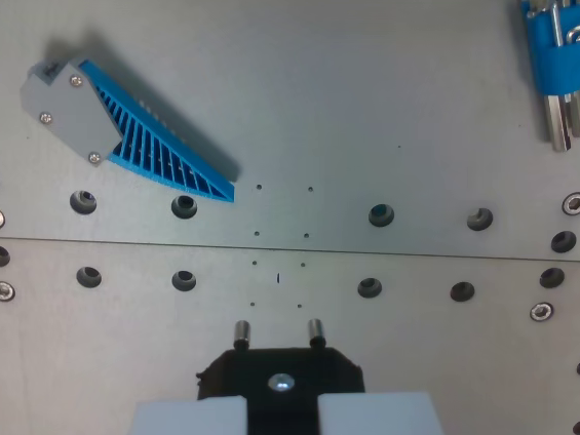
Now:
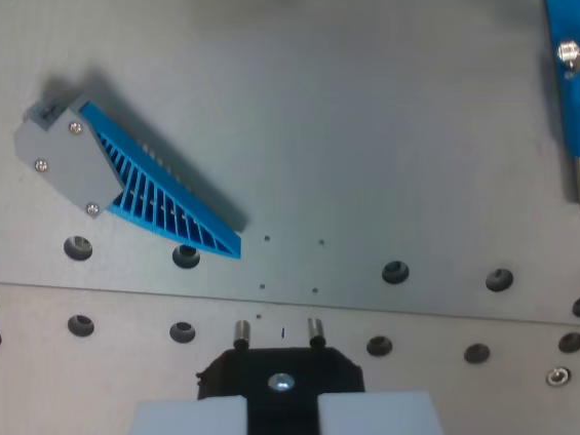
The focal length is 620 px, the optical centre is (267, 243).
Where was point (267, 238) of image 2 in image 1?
[259, 187]
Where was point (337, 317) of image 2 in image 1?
[327, 261]
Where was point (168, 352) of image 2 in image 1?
[171, 300]
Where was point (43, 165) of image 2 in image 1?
[47, 118]
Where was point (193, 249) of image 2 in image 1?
[191, 200]
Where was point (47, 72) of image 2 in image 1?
[49, 35]
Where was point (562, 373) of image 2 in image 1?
[545, 309]
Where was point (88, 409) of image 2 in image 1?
[99, 359]
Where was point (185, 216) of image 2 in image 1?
[181, 167]
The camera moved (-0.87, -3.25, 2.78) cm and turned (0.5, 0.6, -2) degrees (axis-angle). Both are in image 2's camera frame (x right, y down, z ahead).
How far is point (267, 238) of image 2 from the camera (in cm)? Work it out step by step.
Same point in image 1: (259, 187)
Lens distortion: small
Without the rotation = (259, 187) rotated by (-0.5, -0.6, 2) degrees = (254, 192)
Disparity in y = 192 − 238 = -46 px
Pixels from centre = 192 − 243 = -51 px
Depth = (focal length × move down − pixels from centre × move ahead) / disparity = (620 × (-3.25) − (-51) × 2.78) / (-46) = (-2015 − (-141.78)) / (-46) = -1873.22 / (-46) = 40.7 cm
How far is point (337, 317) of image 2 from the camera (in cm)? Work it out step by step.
Same point in image 1: (327, 261)
Lens distortion: small
Without the rotation = (327, 261) rotated by (-0.5, -0.6, 2) degrees = (320, 268)
Disparity in y = 268 − 317 = -49 px
Pixels from centre = 268 − 243 = 25 px
Depth = (focal length × move down − pixels from centre × move ahead) / disparity = (620 × (-3.25) − 25 × 2.78) / (-49) = (-2015 − 69.5) / (-49) = -2084.5 / (-49) = 42.5 cm
